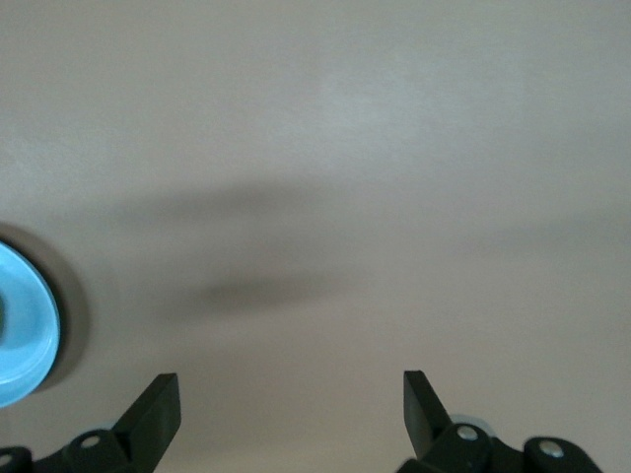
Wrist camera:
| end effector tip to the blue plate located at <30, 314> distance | 37.5 cm. |
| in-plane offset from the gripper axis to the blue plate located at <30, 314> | Left: 29.0 cm, down: 4.8 cm. |
